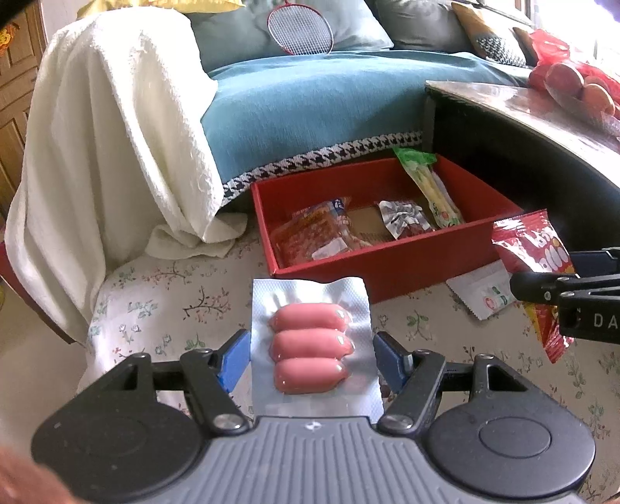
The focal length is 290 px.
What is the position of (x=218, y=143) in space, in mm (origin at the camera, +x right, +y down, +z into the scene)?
(-114, -153, 313)

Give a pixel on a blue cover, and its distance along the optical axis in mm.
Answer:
(310, 101), 335 mm

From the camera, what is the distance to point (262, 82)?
0.39 meters

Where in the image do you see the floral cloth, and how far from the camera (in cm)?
(163, 295), 31.4 cm

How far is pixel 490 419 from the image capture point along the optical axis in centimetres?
5.4

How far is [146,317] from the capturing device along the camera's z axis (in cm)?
29.0

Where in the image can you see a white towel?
(109,147)

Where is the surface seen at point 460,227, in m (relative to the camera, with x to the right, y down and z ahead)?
(0.142, -0.040, 0.248)

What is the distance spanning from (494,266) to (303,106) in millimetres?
311

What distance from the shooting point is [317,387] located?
0.13 m

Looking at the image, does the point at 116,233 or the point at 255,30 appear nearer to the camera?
the point at 116,233

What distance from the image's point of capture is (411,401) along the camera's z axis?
69 millimetres

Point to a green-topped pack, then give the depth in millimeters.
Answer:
[430,186], 357 millimeters

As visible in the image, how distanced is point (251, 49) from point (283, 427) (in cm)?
90.5

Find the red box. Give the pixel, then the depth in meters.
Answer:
(388, 264), 0.248 meters

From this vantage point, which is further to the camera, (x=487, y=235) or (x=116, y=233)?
(x=116, y=233)

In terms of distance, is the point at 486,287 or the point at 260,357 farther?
the point at 486,287

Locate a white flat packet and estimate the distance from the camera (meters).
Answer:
(484,295), 0.266 meters

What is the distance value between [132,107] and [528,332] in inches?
18.67

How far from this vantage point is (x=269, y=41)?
64.8 cm

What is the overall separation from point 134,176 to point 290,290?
265 millimetres

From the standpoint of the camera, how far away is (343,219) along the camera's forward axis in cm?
33.2

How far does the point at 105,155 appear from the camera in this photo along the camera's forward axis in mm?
251
